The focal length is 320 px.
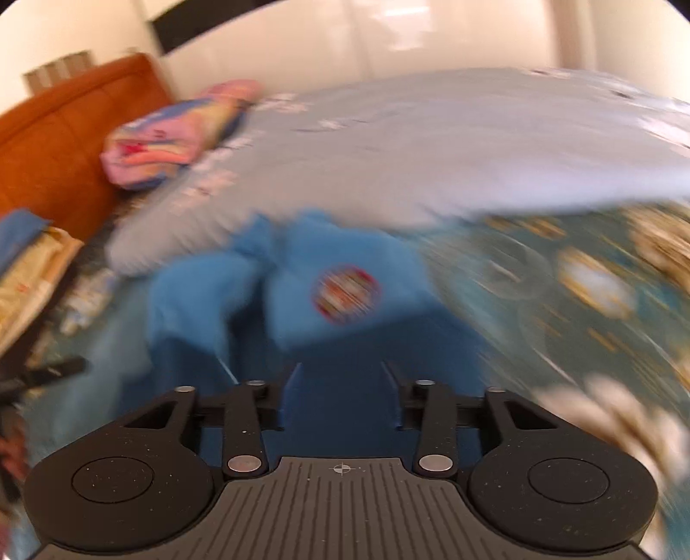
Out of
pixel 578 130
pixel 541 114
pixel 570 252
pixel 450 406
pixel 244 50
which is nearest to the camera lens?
pixel 450 406

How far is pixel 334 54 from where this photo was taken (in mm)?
1030

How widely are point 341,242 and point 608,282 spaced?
239 millimetres

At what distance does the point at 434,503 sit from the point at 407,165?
0.36 meters

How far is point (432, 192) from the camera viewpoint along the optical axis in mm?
329

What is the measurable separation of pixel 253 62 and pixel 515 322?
145.0 centimetres

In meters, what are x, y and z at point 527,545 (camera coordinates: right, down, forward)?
(0.029, 0.039, 0.033)

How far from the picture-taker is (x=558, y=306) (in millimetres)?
208

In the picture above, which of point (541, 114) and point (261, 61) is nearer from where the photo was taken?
point (541, 114)

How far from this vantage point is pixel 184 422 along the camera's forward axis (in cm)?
6.8

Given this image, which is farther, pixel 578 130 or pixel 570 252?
pixel 578 130

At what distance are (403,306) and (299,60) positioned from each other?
1.31 m

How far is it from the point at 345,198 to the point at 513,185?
0.19 meters

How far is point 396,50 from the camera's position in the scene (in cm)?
93.7

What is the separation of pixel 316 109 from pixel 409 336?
2.607 feet

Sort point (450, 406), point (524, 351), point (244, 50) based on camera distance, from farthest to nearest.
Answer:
point (244, 50) → point (524, 351) → point (450, 406)

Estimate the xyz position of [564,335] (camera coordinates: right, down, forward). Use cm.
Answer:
(16.0, 2.8, 19.1)

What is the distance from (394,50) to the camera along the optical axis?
3.077 ft

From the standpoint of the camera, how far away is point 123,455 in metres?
0.05

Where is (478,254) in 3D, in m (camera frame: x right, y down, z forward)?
(0.126, -0.039, 0.280)

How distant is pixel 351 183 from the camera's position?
370 mm

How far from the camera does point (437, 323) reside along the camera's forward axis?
0.23m

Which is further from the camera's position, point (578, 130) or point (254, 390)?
point (578, 130)
